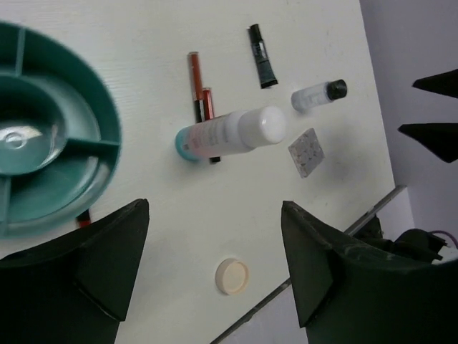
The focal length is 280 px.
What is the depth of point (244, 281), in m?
0.413
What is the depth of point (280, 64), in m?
0.491
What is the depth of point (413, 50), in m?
0.661
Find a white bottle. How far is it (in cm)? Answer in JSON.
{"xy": [239, 132], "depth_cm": 26.9}
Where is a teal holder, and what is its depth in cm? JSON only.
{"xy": [46, 78], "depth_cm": 25.7}
